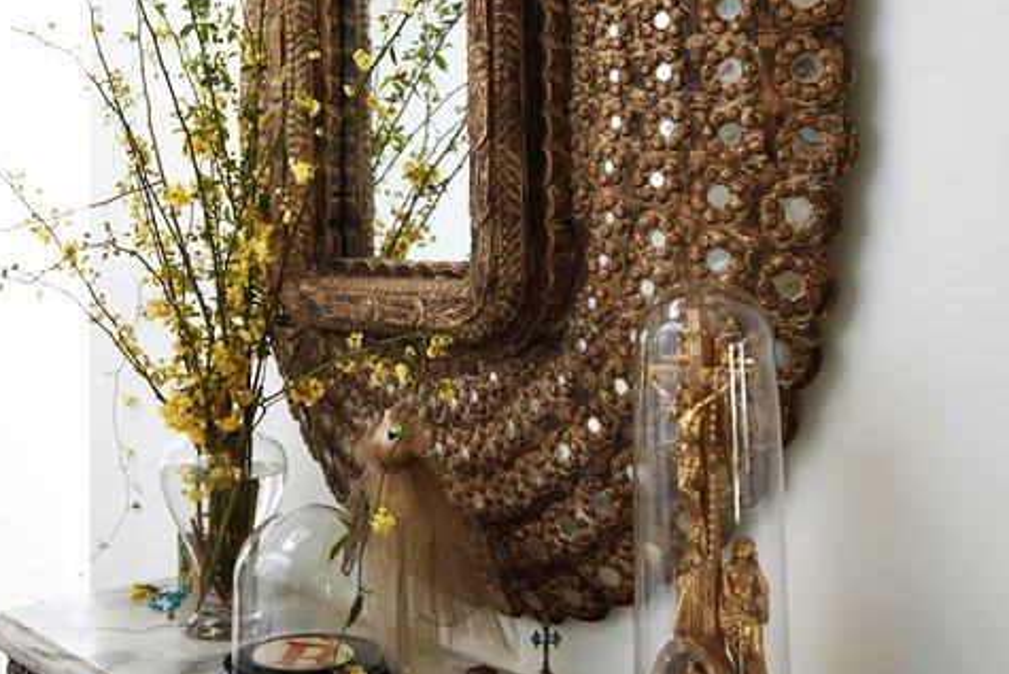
(1) Give an estimate of the overall length of the tall glass vase. Measure in metres.
Solution: 0.25 m.
(2) Which is closer to the camera if you compare the tall glass vase and the small glass dome at x=710, y=575?
Solution: The small glass dome.
